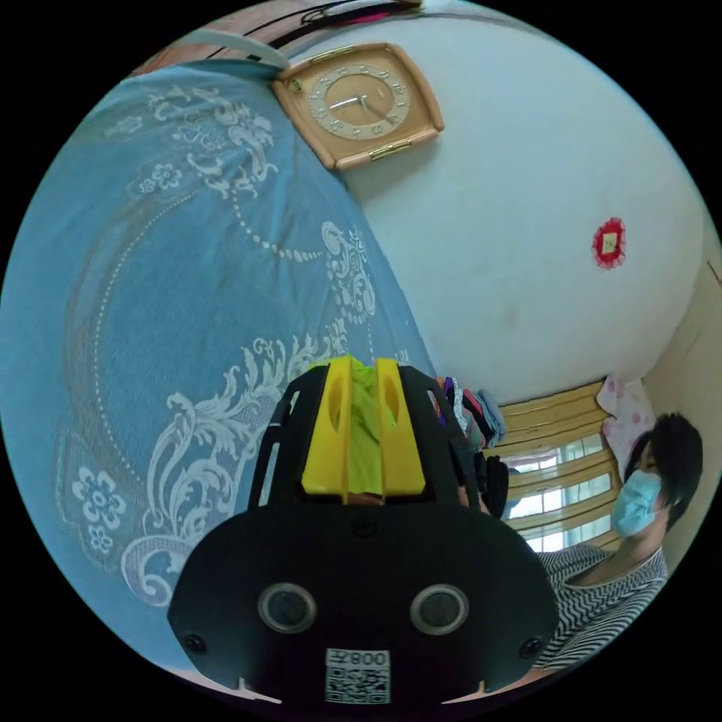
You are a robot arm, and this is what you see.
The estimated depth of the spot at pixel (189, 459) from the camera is 16.2 cm.
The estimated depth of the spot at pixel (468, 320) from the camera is 134.6 cm.
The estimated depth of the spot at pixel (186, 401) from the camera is 17.6 cm.
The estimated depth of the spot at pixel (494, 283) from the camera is 108.5 cm.
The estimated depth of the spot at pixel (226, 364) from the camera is 23.2 cm.
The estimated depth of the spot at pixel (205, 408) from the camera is 19.5 cm.
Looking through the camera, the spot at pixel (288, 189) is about 38.4 cm away.
